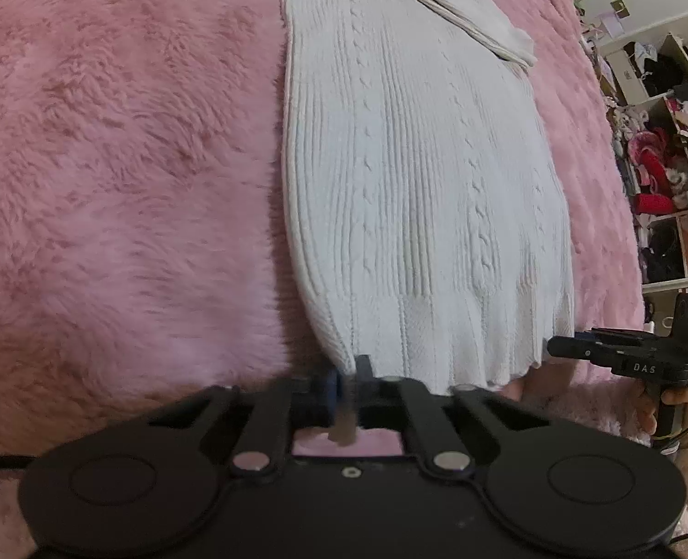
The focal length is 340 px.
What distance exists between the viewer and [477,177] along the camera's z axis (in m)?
0.212

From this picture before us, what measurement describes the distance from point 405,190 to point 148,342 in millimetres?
141

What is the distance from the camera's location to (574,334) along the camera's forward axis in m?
0.261

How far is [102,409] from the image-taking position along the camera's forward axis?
3.88 inches

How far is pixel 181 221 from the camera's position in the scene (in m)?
0.121

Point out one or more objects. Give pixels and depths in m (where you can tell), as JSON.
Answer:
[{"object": "fluffy pink blanket", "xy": [114, 187], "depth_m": 0.107}, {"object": "sleeve", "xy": [481, 31], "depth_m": 0.292}, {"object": "white cable-knit garment", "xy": [412, 187]}]

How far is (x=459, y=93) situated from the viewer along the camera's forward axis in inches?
8.88

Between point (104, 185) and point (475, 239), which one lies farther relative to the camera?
point (475, 239)

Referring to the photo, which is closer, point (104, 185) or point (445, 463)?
point (445, 463)

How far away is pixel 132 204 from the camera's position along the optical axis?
0.111 metres

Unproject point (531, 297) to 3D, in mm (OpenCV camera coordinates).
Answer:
(139, 13, 229)

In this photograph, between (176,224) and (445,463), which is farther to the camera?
(176,224)

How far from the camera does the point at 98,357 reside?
99mm

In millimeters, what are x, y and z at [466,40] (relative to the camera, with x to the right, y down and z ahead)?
(118, -238, 264)

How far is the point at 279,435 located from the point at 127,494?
38 mm

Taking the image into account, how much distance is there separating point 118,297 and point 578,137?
1.898 feet

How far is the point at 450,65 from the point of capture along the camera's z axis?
232 mm

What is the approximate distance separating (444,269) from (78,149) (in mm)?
186
